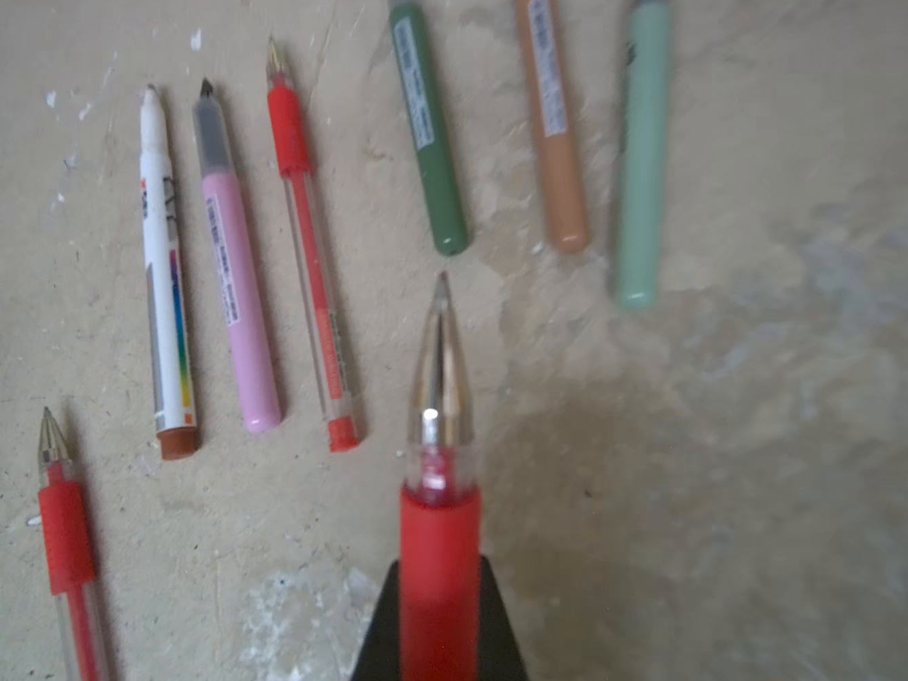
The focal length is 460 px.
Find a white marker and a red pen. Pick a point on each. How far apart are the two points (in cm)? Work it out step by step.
White marker: at (172, 372), depth: about 13.9 cm
Red pen: at (281, 97), depth: about 15.2 cm
Offset in the image plane: about 8.9 cm
Depth offset = 15.2 - 13.9 = 1.3 cm
Total distance = sqrt(offset in the image plane^2 + depth offset^2) = sqrt(8.9^2 + 1.3^2) = 9.0 cm
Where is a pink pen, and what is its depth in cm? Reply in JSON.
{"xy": [231, 245], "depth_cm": 14.2}
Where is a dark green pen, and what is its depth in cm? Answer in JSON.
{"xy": [408, 24], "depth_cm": 14.4}
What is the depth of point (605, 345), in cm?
12.1
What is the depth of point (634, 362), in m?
0.12
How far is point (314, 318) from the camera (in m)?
0.14
